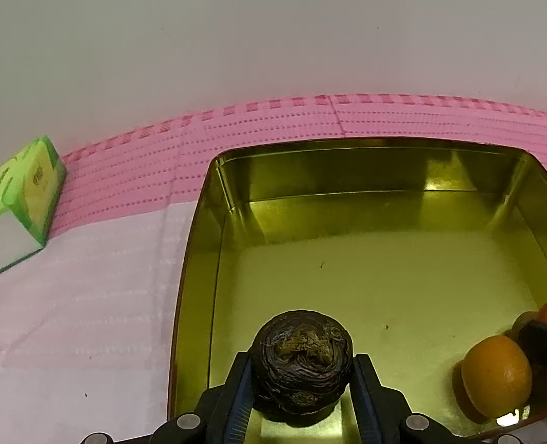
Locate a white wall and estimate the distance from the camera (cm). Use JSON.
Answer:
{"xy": [299, 9], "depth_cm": 28.1}

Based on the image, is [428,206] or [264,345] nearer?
[264,345]

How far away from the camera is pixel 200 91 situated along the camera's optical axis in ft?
1.122

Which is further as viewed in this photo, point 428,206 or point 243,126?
point 243,126

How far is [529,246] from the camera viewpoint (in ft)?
0.588

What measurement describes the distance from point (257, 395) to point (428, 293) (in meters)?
0.117

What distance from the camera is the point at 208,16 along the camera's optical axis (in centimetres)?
28.1

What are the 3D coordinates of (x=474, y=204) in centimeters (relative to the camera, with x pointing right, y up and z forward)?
(15.5, 2.0, 21.1)

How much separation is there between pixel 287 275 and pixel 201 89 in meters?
0.259

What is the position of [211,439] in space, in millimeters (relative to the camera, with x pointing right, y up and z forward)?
(-18, -55, 66)

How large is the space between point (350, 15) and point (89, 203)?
330 mm

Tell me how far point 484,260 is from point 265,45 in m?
0.296

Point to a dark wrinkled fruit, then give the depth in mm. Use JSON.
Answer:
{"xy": [302, 368], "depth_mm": 97}

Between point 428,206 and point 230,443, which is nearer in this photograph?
point 230,443

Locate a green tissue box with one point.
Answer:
[12,205]

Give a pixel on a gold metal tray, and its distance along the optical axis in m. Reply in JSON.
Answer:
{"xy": [403, 188], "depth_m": 0.225}

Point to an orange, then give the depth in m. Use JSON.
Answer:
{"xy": [497, 376], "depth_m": 0.101}

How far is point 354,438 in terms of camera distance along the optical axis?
0.393ft

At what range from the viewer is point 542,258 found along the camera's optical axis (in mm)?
170

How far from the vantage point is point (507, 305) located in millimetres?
153

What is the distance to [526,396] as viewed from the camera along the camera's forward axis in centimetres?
9.4

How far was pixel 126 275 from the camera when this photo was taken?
209 mm
